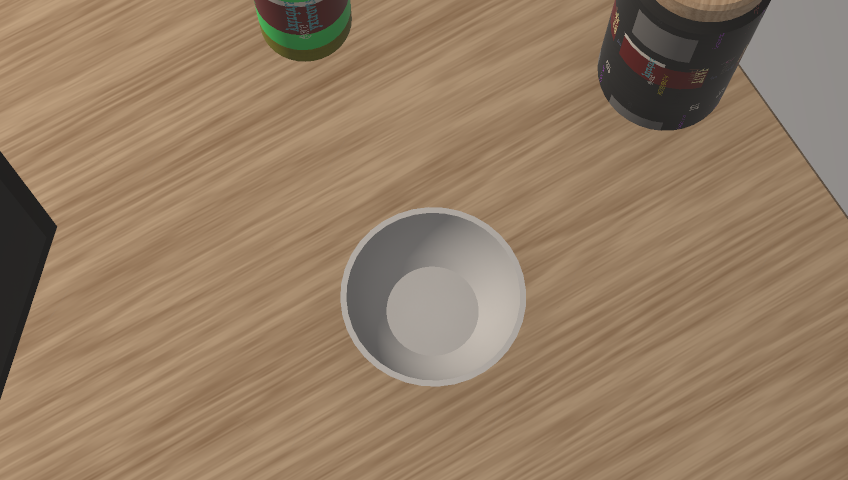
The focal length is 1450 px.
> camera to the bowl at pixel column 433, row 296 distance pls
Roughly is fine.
About 744mm.
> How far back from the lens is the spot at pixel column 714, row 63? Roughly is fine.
About 692mm.
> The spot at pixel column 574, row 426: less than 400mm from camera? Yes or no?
No.
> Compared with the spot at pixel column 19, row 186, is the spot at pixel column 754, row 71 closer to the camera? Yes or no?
No.
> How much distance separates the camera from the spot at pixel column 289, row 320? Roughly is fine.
About 744mm.
